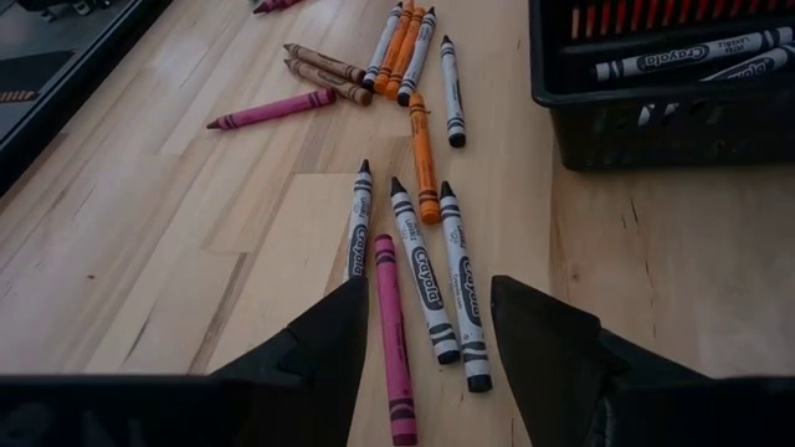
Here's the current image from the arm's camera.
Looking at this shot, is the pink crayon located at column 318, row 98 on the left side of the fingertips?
Yes.

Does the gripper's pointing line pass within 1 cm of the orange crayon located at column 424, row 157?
No.

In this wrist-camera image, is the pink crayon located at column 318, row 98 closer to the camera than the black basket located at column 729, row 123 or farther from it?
Farther.

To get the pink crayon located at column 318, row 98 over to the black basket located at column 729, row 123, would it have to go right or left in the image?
Right.

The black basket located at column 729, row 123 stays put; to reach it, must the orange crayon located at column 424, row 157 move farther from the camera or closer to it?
Closer.

